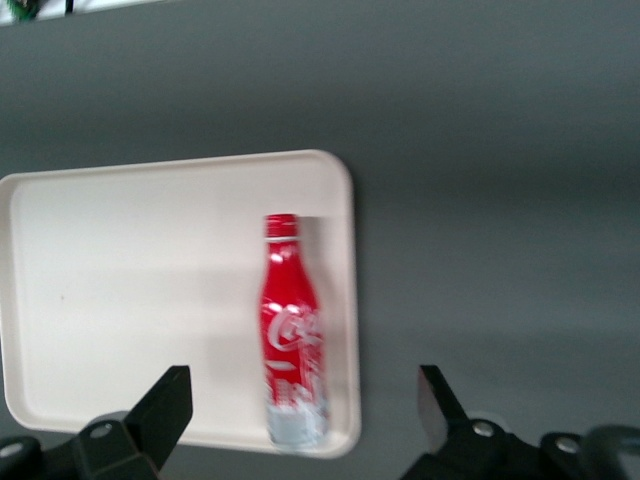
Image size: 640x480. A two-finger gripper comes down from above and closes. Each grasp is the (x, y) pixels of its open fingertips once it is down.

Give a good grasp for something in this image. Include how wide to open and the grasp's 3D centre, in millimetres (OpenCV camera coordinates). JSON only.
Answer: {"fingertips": [[257, 331], [335, 333]], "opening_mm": 73, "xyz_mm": [-26, 82, 347]}

